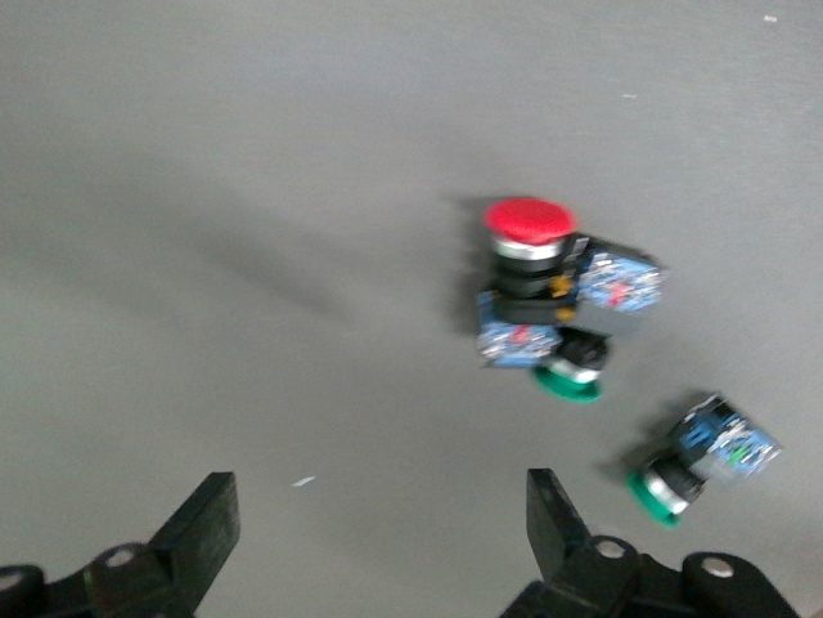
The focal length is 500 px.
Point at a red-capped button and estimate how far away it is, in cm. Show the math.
Location: (535, 222)
Edges: (485, 222), (575, 222)
Apparent size = 575 - 485 = 90 px
Real size ~ 3.9 cm
Distance = focal length * real size / apparent size = 500 * 3.9 / 90 = 21.7 cm
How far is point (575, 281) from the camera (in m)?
0.227
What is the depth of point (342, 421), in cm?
29.9
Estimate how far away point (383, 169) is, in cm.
23.1
